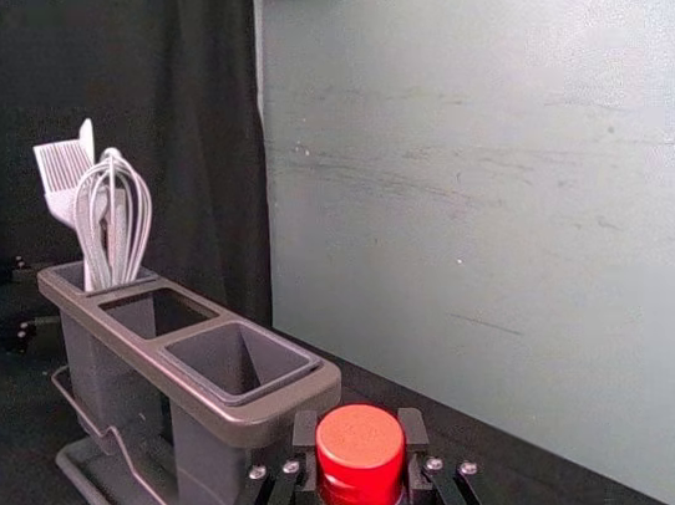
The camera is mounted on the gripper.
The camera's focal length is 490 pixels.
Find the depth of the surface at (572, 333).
26.5 in
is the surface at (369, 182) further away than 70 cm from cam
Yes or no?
yes
